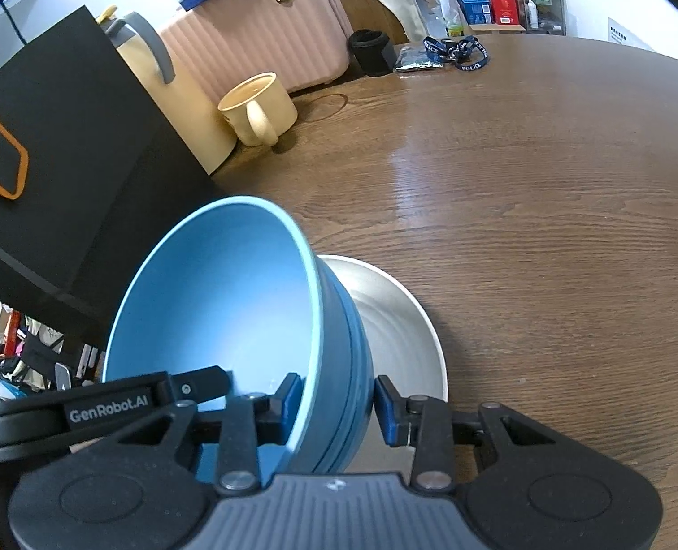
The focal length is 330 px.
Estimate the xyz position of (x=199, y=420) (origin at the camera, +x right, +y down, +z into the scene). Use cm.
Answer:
(-4.0, 4.1, 8.2)

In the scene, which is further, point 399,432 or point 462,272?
point 462,272

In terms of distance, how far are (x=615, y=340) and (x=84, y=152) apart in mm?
481

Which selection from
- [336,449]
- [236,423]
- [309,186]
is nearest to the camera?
[236,423]

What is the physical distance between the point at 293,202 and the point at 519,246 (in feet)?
0.778

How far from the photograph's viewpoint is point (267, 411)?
0.310 ft

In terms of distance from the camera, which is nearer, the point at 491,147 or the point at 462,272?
the point at 462,272

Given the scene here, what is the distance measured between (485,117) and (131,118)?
40.5cm

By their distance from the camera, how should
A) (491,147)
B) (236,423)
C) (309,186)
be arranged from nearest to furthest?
(236,423) < (491,147) < (309,186)

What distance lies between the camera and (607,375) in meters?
0.168

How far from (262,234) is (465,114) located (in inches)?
12.47

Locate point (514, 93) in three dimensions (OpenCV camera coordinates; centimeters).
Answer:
(22.3, -23.9, 34.0)

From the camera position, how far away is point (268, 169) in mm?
416

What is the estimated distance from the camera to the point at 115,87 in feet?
0.875

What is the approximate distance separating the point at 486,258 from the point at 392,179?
0.131m

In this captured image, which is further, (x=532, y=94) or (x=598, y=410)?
(x=532, y=94)

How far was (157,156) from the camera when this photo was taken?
34.0 centimetres

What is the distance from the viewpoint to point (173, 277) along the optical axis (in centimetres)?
17.1

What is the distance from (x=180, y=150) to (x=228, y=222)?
1.009 feet

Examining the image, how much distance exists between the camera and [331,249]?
0.308m

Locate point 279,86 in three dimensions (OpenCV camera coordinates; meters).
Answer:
(-0.084, -0.270, 0.416)

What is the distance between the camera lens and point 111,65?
254 mm

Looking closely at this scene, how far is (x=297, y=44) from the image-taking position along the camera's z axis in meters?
0.418
